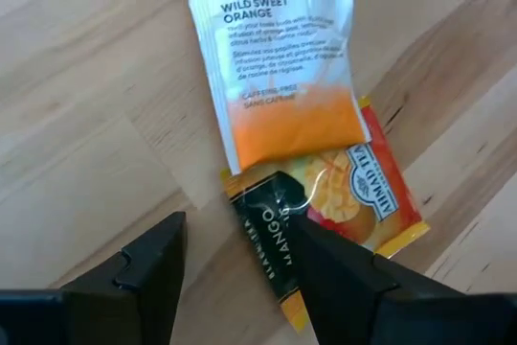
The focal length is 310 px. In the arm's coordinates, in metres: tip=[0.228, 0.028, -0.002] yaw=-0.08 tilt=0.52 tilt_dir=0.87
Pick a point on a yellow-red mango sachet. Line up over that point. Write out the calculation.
Yellow-red mango sachet: pixel (337, 205)
Going straight down, the gripper lands at: (243, 229)
Error right in the picture ≈ 0.034 m
Error up in the picture ≈ 0.008 m
Picture right, in the arm's axes = (cos(yaw), sin(yaw)) = (cos(-0.08), sin(-0.08)) = (0.997, -0.080)
Picture up, in the arm's axes = (-sin(yaw), cos(yaw)) = (0.080, 0.997)
Move = error right × picture right + error up × picture up = 0.034 × (0.997, -0.080) + 0.008 × (0.080, 0.997) = (0.035, 0.005) m
Goal = tip + move = (0.228, 0.028) + (0.035, 0.005) = (0.263, 0.033) m
Distance to move = √(0.035² + 0.005²) = 0.035 m
Lined up to begin with (within 0.02 m)? 0.035 ≥ 0.02, so no
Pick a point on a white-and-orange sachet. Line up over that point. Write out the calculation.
White-and-orange sachet: pixel (284, 80)
Going straight down, the gripper lands at: (243, 229)
Error right in the picture ≈ 0.011 m
Error up in the picture ≈ 0.051 m
Picture right, in the arm's axes = (cos(yaw), sin(yaw)) = (cos(-0.08), sin(-0.08)) = (0.997, -0.080)
Picture up, in the arm's axes = (-sin(yaw), cos(yaw)) = (0.080, 0.997)
Move = error right × picture right + error up × picture up = 0.011 × (0.997, -0.080) + 0.051 × (0.080, 0.997) = (0.015, 0.050) m
Goal = tip + move = (0.228, 0.028) + (0.015, 0.050) = (0.243, 0.078) m
Distance to move = √(0.015² + 0.050²) = 0.052 m
Lined up to begin with (within 0.02 m)? 0.052 ≥ 0.02, so no
